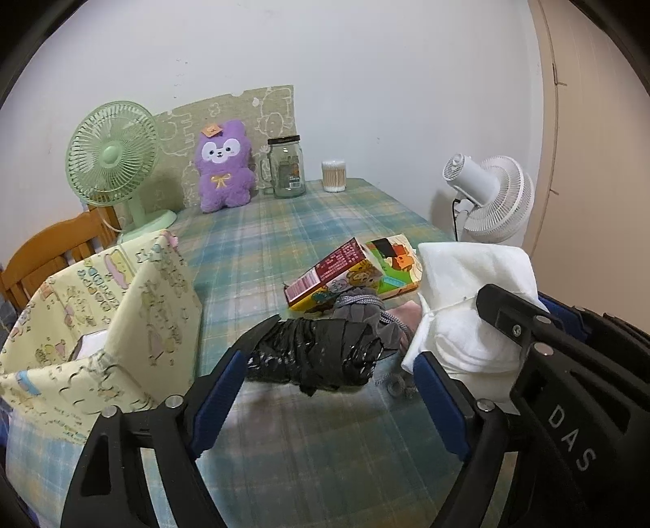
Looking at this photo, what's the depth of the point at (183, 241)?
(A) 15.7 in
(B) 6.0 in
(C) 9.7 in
(A)

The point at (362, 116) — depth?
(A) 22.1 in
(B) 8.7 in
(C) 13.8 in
(A)

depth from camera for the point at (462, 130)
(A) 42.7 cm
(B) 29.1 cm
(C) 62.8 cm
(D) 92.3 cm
(C)

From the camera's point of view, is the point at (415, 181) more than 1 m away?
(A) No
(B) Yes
(A)

